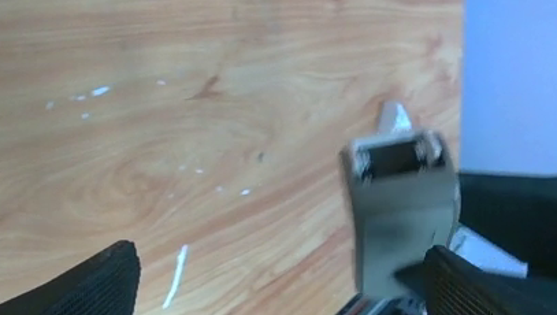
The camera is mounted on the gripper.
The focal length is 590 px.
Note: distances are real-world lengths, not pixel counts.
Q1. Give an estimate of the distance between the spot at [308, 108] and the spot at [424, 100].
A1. About 255 millimetres

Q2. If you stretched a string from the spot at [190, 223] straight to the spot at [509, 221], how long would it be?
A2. About 173 millimetres

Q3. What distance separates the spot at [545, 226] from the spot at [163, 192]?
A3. About 177 millimetres

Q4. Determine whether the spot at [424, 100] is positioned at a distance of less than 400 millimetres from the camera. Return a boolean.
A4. False

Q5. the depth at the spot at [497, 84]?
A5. About 762 millimetres

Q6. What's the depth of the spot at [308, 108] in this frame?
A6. About 414 millimetres

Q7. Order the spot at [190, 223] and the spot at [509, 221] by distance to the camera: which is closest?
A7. The spot at [509, 221]

